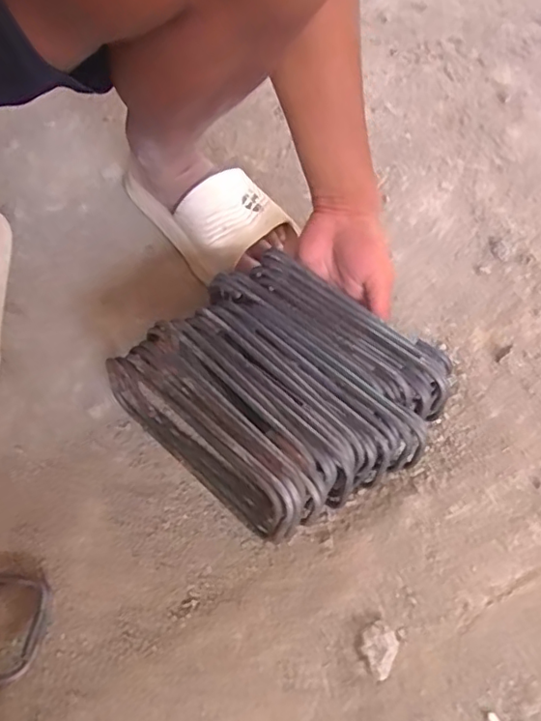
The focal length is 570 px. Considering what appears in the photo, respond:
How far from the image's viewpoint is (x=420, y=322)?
0.604 meters

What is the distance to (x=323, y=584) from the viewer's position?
46.4 centimetres

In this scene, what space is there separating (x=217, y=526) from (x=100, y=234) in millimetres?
370

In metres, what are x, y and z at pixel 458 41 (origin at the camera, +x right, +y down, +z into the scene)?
(0.282, -0.479, 0.858)

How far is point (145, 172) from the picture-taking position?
24.03 inches

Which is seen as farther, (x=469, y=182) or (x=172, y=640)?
(x=469, y=182)

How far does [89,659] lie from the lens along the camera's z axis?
43.5 centimetres

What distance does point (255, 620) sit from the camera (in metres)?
0.449

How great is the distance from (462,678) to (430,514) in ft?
0.404

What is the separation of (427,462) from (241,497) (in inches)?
6.75

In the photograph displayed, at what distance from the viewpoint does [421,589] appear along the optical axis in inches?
18.11

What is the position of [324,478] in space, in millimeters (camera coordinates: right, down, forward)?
(41, 91, 439)

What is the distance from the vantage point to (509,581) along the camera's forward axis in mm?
464

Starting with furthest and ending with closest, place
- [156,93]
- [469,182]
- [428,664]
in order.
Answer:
[469,182] > [428,664] > [156,93]

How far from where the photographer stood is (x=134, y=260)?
0.646 meters

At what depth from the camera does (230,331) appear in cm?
49.2

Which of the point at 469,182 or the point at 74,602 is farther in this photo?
the point at 469,182

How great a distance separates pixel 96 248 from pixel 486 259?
1.449 feet

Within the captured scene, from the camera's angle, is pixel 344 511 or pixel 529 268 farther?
pixel 529 268

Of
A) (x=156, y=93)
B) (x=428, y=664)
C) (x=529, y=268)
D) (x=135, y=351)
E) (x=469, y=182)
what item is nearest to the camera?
(x=156, y=93)

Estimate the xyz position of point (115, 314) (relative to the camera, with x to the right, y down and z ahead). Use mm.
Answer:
(-165, -49, 608)

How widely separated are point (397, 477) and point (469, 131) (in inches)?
19.36

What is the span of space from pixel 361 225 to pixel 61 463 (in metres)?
0.344
